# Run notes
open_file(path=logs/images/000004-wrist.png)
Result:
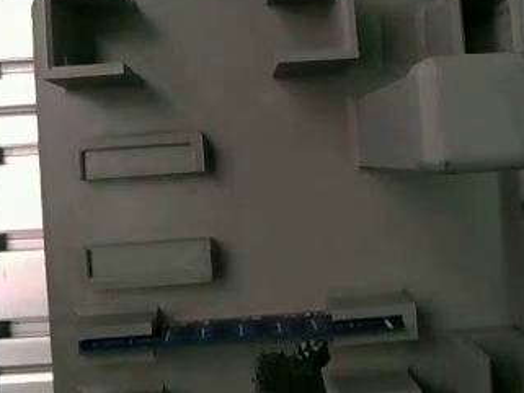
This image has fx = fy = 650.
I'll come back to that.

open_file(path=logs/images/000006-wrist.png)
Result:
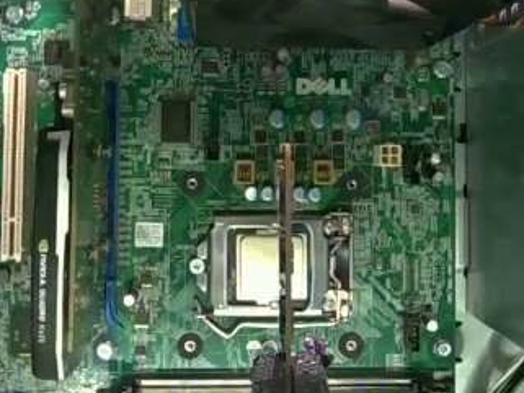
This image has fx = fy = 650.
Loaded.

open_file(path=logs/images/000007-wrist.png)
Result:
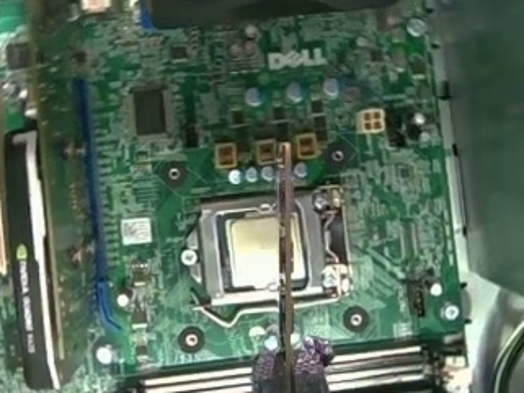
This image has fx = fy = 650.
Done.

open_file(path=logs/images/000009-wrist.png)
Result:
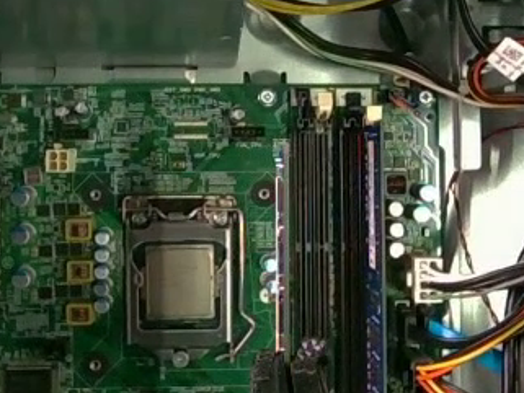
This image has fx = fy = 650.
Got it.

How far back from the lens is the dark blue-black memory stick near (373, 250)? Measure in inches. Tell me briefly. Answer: Maybe 11.0 inches.
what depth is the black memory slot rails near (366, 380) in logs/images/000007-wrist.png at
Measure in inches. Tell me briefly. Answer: Roughly 11.9 inches from the viewpoint.
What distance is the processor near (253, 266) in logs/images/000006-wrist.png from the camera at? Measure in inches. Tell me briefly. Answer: The processor near (253, 266) in logs/images/000006-wrist.png sits about 11.9 inches away.
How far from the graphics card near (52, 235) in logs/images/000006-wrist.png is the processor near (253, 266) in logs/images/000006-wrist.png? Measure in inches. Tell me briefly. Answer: Close to 4.0 inches.
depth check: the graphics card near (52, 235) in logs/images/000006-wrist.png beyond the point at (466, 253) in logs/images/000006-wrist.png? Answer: No
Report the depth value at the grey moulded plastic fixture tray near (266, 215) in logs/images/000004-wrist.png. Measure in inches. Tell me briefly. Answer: About 11.6 inches.
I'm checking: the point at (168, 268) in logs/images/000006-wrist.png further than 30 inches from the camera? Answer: No
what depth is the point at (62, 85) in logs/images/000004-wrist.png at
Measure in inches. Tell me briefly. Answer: I'd estimate 10.6 inches.
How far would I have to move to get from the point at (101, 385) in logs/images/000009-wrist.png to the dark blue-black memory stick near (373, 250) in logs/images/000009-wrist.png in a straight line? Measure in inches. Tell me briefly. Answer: My estimate is 5.2 inches.
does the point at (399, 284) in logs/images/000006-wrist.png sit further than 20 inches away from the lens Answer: No
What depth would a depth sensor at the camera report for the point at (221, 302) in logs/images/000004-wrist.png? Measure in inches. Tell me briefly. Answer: Somewhere near 11.7 inches.
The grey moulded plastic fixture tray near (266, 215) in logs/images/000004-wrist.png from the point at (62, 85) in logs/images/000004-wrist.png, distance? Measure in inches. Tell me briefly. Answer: Roughly 4.2 inches in a straight line.
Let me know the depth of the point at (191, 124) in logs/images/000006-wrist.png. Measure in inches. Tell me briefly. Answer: 11.8 inches from the camera.
